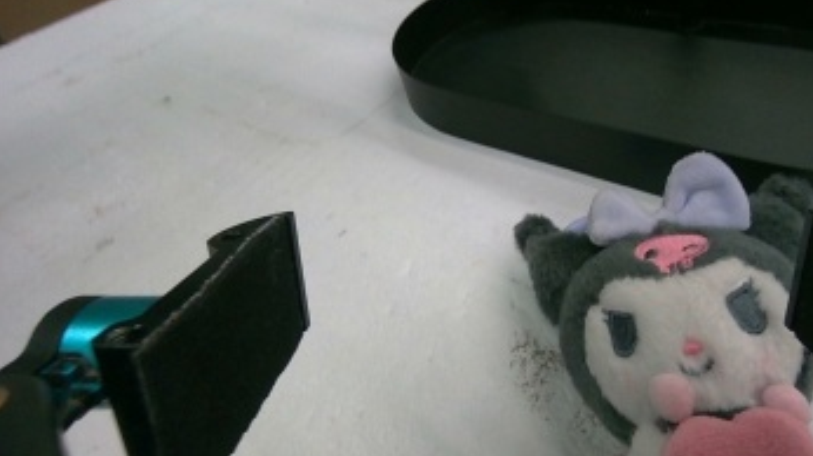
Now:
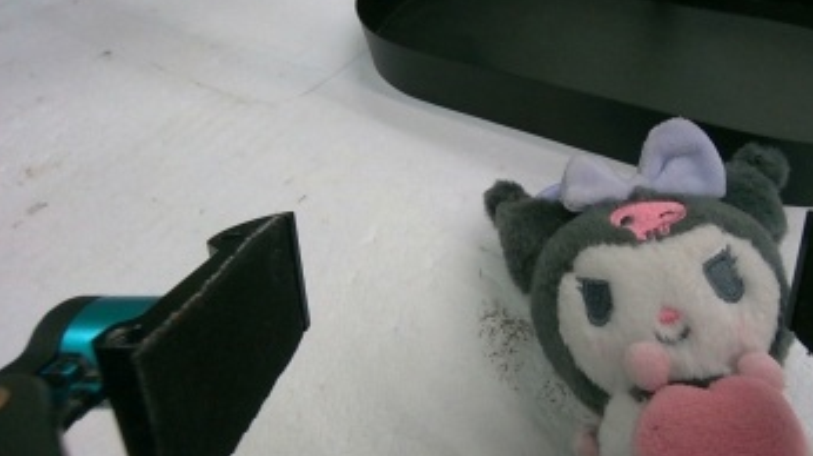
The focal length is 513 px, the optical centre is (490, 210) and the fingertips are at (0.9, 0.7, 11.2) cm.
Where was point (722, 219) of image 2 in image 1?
[744, 252]
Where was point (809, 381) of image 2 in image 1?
out of view
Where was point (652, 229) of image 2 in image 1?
[675, 262]
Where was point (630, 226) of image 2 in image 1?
[654, 260]
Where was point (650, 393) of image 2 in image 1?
[674, 424]
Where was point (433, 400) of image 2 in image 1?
[467, 430]
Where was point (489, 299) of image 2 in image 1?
[521, 330]
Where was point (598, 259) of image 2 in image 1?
[622, 292]
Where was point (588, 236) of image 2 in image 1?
[613, 269]
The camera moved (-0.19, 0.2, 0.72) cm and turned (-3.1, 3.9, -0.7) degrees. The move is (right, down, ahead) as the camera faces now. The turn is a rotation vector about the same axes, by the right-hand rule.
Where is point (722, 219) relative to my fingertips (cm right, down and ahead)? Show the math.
Match in image 1: (744, 252)
Lens distortion: small
Without the rotation = (744, 252) rotated by (3.1, -3.9, 0.7) degrees = (701, 226)
Disparity in x = 701 − 722 = -21 px
Pixels from centre = 701 − 490 = 211 px
Depth = (focal length × move right − pixels from centre × move ahead) / disparity = (513 × (-0.19) − 211 × 0.72) / (-21) = (-97.47 − 151.92) / (-21) = -249.39 / (-21) = 11.9 cm
Right of the camera = (x − centre x) × depth / focal length = (722 − 490) × 11.9 / 513 = 5.4 cm
Down from the camera = (y − centre y) × depth / focal length = (219 − 210) × 11.9 / 513 = 0.2 cm
From the fingertips = (right, down, depth) − fingertips = (5.4, 0.2, 11.9) − (0.9, 0.7, 11.2) = (4.5, -0.5, 0.7) cm
If I closed now, would that point be between the fingertips? maybe
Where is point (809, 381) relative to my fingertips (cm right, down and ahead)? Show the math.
Match in image 1: out of view, so can't triangulate
Depth by eye ≈ 14.4 cm
Right of the camera ≈ 9.1 cm
Down from the camera ≈ 4.9 cm
From the fingertips = (right, down, depth) − fingertips = (9.1, 4.9, 14.4) − (0.9, 0.7, 11.2) = (8.2, 4.2, 3.2) cm
If I closed now, would that point be between the fingertips? no
